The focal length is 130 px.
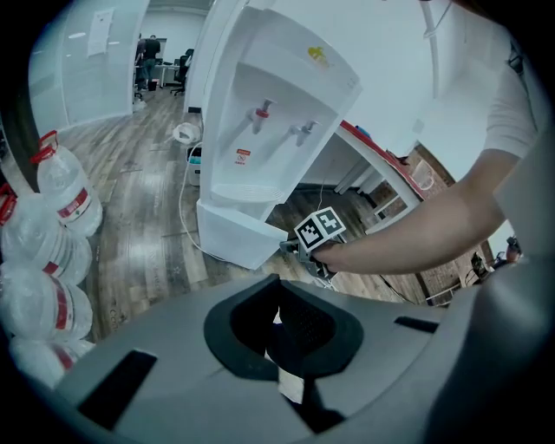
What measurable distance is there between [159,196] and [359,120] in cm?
158.7

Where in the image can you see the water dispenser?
(278, 104)

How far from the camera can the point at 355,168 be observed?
1480 millimetres

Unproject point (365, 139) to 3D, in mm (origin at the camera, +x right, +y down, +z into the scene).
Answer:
(357, -329, 425)

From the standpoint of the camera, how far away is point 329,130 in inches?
11.09

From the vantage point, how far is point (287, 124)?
0.827ft

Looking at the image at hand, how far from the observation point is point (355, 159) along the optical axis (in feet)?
4.492

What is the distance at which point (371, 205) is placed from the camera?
228.3cm

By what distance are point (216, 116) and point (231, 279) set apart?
0.662 meters

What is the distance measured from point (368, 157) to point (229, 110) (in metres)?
0.535

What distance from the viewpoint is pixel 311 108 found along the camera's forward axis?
22.4 centimetres

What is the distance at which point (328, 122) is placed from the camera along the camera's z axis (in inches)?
10.30

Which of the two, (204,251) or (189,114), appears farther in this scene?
(189,114)

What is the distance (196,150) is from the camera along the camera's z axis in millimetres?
788

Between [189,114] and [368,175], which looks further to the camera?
[368,175]

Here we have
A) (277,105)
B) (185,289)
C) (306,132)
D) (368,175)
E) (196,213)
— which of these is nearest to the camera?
(277,105)

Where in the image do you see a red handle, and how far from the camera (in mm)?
[259,114], 191 mm

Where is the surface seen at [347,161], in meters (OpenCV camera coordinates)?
(0.793, -0.664, 1.321)

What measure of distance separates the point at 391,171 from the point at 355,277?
0.970 meters
